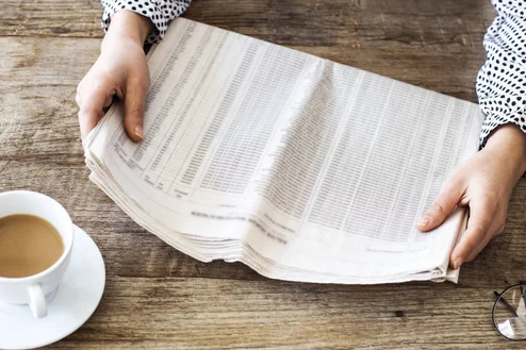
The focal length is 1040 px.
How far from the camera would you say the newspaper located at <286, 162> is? ~99 cm
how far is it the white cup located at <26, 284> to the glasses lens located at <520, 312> ~43 cm
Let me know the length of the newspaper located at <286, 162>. ~35 cm
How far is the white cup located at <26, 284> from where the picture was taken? ~83 cm
